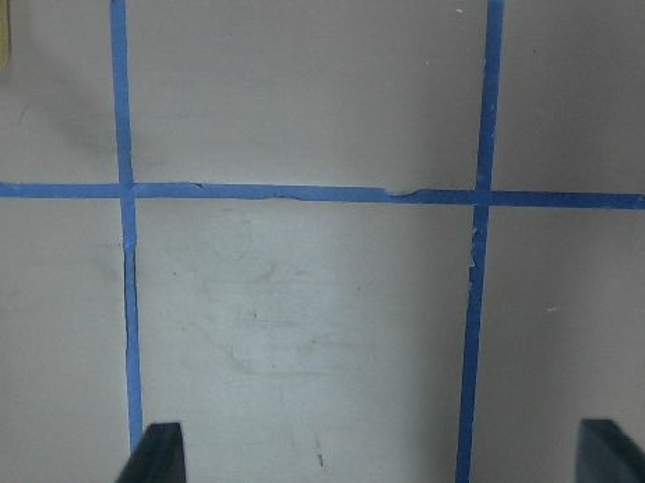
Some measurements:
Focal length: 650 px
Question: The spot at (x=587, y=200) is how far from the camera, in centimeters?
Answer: Depth: 42.3cm.

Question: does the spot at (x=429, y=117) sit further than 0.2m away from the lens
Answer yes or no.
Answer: yes

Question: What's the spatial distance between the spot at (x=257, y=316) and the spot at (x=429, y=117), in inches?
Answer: Roughly 7.0in in a straight line.

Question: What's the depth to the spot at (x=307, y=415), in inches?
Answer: The spot at (x=307, y=415) sits about 18.2in away.

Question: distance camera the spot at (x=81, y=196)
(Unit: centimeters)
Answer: The camera is 45.3cm from the spot at (x=81, y=196).

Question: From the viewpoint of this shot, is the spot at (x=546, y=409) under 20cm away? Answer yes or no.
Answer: no

